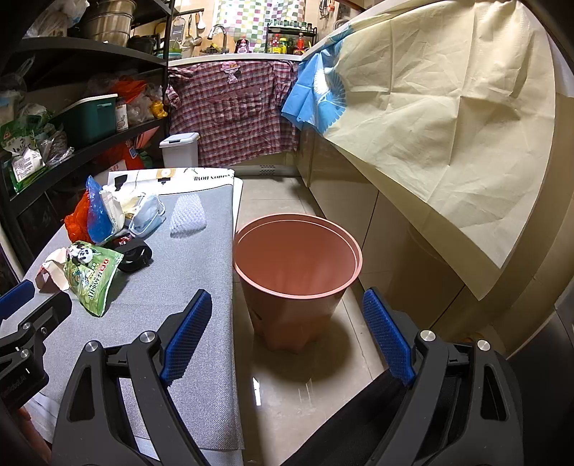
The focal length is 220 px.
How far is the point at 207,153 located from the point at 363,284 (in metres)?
1.162

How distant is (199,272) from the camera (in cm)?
28.4

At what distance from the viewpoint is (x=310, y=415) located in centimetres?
36.7

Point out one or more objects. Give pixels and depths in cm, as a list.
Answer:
- bin (297, 251): 54.7 cm

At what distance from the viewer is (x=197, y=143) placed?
119.3cm

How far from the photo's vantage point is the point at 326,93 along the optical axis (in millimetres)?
602

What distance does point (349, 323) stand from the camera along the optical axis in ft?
1.907

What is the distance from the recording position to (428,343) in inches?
2.50

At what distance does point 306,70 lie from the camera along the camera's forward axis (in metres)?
0.779

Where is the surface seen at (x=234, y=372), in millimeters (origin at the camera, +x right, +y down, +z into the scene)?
(-51, 134, 181)

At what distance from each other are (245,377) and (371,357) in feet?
1.071

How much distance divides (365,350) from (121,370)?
0.591m

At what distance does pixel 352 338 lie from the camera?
538 millimetres

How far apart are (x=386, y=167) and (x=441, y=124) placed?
0.420 feet

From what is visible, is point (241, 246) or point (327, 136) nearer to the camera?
point (241, 246)

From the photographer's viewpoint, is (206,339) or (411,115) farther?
(411,115)

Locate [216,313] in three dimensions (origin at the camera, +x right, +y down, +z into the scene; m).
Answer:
(-0.078, 0.087, 0.225)

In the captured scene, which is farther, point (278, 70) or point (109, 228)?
point (278, 70)
